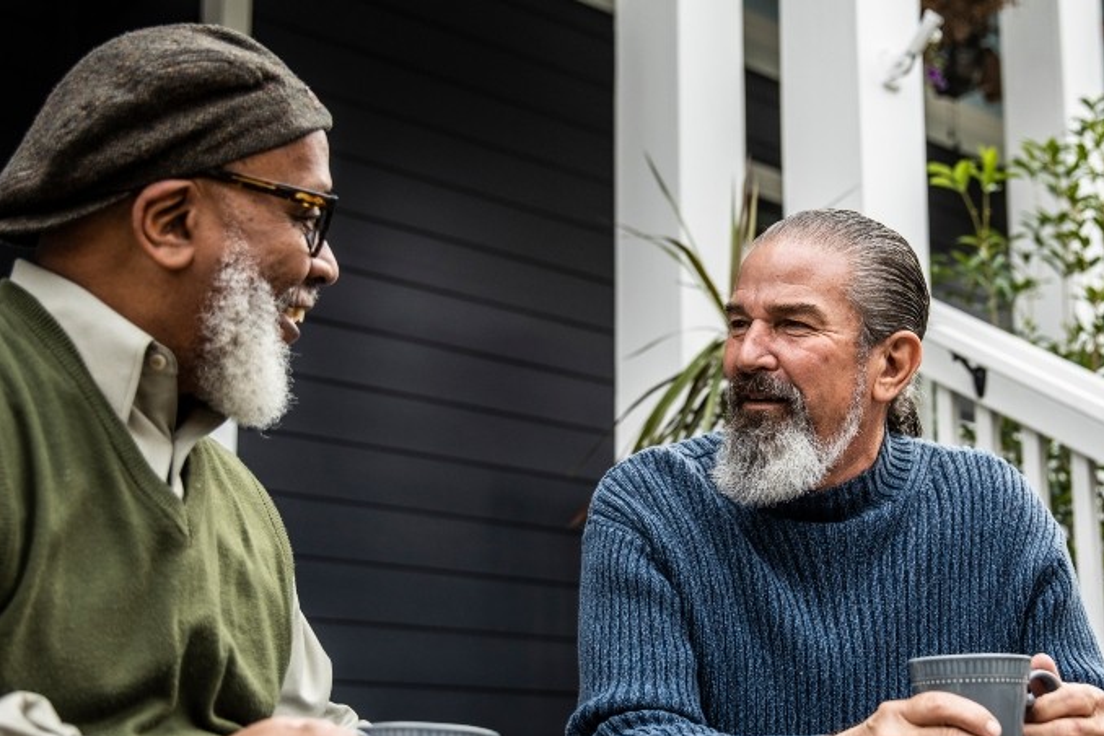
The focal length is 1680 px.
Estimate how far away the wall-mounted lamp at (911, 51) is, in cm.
332.4
